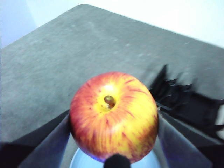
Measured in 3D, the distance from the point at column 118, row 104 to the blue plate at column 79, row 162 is 34.1 cm.
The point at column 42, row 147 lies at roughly 8.3 cm from the camera.
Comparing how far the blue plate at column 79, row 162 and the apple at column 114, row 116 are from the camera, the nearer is the apple.
